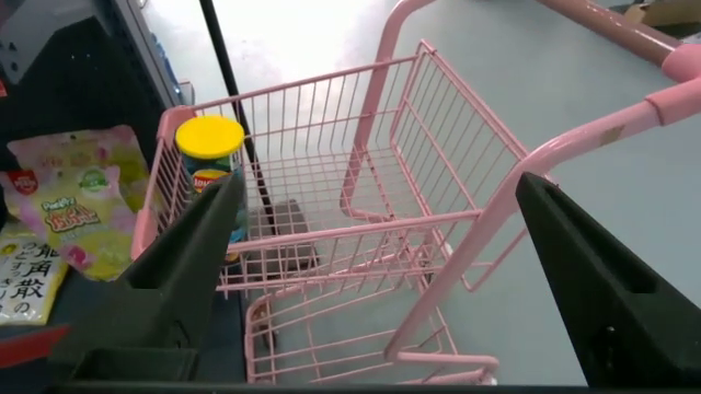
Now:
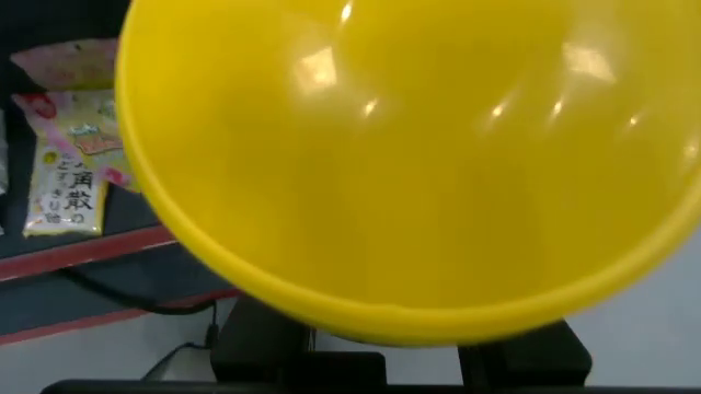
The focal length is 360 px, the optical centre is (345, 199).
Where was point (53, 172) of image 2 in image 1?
[8, 262]
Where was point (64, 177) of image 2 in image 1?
[19, 267]
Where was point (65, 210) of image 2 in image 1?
[11, 299]
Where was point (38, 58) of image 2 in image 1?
[34, 146]
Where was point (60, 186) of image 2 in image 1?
[13, 275]
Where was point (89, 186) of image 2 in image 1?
[44, 274]
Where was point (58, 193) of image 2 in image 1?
[8, 282]
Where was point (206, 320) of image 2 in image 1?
out of view
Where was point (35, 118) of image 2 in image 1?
[13, 195]
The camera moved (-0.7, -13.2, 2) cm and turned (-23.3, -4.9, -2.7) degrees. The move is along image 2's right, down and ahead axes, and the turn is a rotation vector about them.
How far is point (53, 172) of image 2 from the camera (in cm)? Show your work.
Same point in image 1: (8, 262)
Lens distortion: small
Without the rotation = (8, 262) rotated by (23.3, 4.9, 2.7) degrees = (56, 99)
Shift in y = 99 - 172 = -73 px
Pixels from centre = 99 - 199 = -100 px
Depth = (focal length * move down - pixels from centre * move ahead) / shift = (360 * (-13.2) - (-100) * 2) / (-73) = (-4752 - (-200)) / (-73) = -4552 / (-73) = 62.4 cm
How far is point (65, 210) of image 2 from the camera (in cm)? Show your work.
Same point in image 1: (11, 299)
Lens distortion: small
Without the rotation = (11, 299) rotated by (23.3, 4.9, 2.7) degrees = (69, 134)
Shift in y = 134 - 210 = -76 px
Pixels from centre = 134 - 199 = -65 px
Depth = (focal length * move down - pixels from centre * move ahead) / shift = (360 * (-13.2) - (-65) * 2) / (-76) = (-4752 - (-130)) / (-76) = -4622 / (-76) = 60.8 cm
